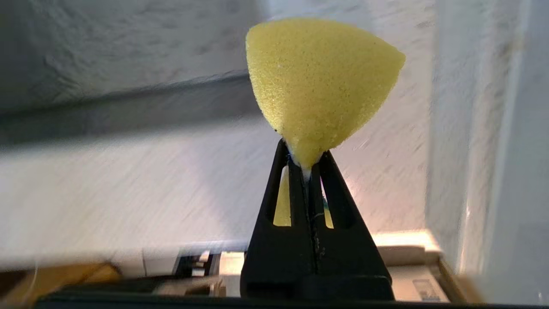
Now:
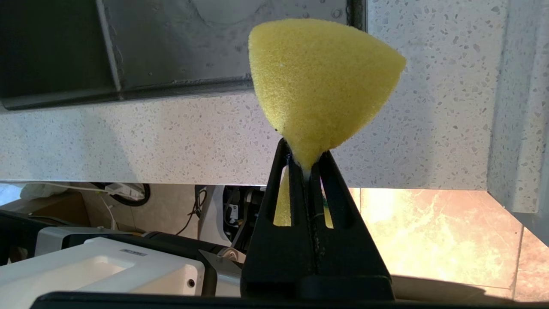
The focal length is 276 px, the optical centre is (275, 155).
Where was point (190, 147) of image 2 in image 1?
[71, 203]
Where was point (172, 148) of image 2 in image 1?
[46, 205]
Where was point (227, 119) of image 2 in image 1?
[114, 165]
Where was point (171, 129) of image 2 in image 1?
[39, 182]
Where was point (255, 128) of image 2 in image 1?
[153, 174]
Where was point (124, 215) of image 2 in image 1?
hidden
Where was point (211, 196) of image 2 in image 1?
hidden
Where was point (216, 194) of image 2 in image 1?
hidden
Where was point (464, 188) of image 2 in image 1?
[404, 223]
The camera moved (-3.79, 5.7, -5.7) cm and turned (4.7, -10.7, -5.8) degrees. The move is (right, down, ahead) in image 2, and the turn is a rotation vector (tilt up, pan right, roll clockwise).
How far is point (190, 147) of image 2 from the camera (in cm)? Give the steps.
In image 1: (71, 203)
Lens distortion: small
Corrected for the turn = (71, 203) rotated by (-4.7, 10.7, 5.8) degrees = (135, 204)
Parallax in y = 204 - 147 = 57 px
Pixels from centre = 204 - 155 = 49 px
Depth = (focal length * move down - pixels from centre * move ahead) / parallax = (276 * 5.7 - 49 * (-5.7)) / 57 = (1573.2 - (-279.3)) / 57 = 1852.5 / 57 = 32.5 cm
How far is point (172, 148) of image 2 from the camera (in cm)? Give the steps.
In image 1: (46, 205)
Lens distortion: small
Corrected for the turn = (46, 205) rotated by (-4.7, 10.7, 5.8) degrees = (115, 203)
Parallax in x = 115 - 172 = -57 px
Pixels from centre = 115 - 275 = -160 px
Depth = (focal length * move right - pixels from centre * move ahead) / parallax = (276 * (-3.79) - (-160) * (-5.7)) / (-57) = (-1046.04 - 912) / (-57) = -1958.04 / (-57) = 34.4 cm
